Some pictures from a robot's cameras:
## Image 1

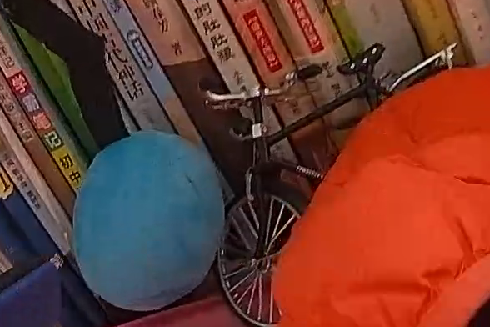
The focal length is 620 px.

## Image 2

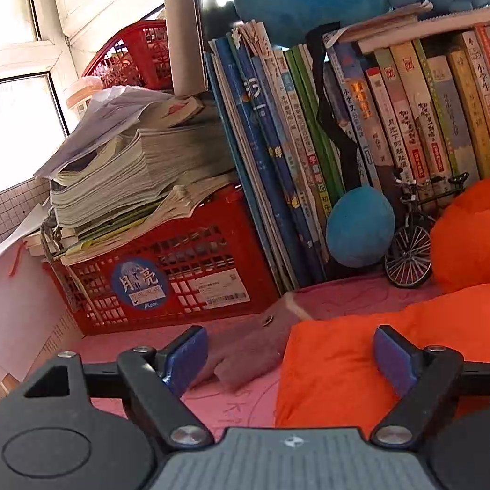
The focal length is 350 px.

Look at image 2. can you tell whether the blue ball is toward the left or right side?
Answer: right
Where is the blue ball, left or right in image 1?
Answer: left
